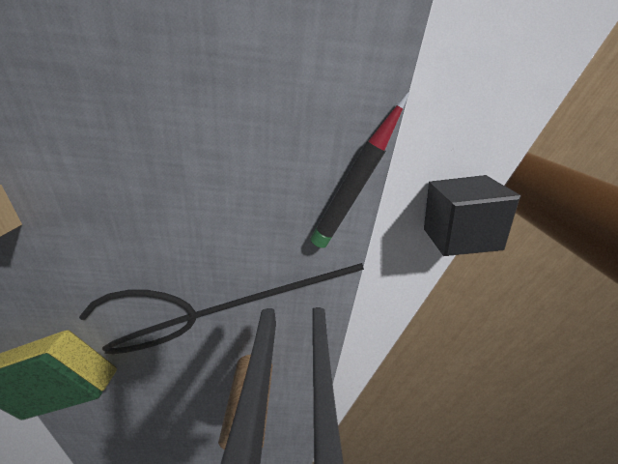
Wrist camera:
How far back from the lens is the point at [517, 71]?
approx. 5.4 inches

am i right that the marker at pixel [356, 178] is further from camera than the point at [487, 378]
no

depth of the point at [189, 413] relative to the cube at pixel [469, 215], how much more
approx. 6.2 inches

Less than 20 inches from the camera: is that where the sponge at pixel [51, 375] is?
yes

I'm trying to tell which is farther from the camera, the point at [407, 10] or the point at [42, 323].
the point at [42, 323]

How far is the point at [180, 185] from me, looking through this camera?
approx. 6.5 inches

Where along the depth axis is the point at [426, 272], counting from the camera?
approx. 8.0 inches

